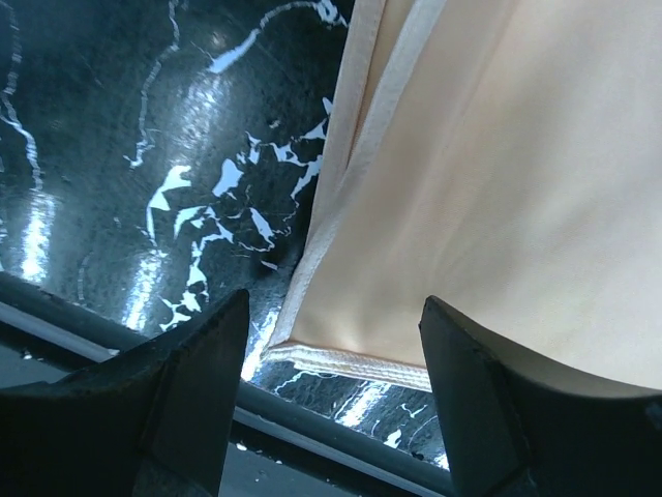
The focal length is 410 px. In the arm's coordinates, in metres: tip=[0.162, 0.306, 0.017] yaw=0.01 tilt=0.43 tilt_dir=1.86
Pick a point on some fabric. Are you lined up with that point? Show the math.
Fabric: at (498, 191)
Spot straight below the gripper: (332, 297)
Gap right in the image ≈ 0.053 m
Gap up in the image ≈ 0.043 m
Image right, in the arm's axes = (cos(yaw), sin(yaw)) = (cos(0.01), sin(0.01)) = (1.000, 0.010)
Image up, in the arm's axes = (-sin(yaw), cos(yaw)) = (-0.010, 1.000)
Move = gap right * image right + gap up * image up = 0.053 * (1.000, 0.010) + 0.043 * (-0.010, 1.000) = (0.053, 0.044) m
Goal = tip + move = (0.162, 0.306) + (0.053, 0.044) = (0.215, 0.350) m
Length of the move = sqrt(0.053^2 + 0.044^2) = 0.069 m
Lined up (within 0.02 m)? 0.069 >= 0.02, so no
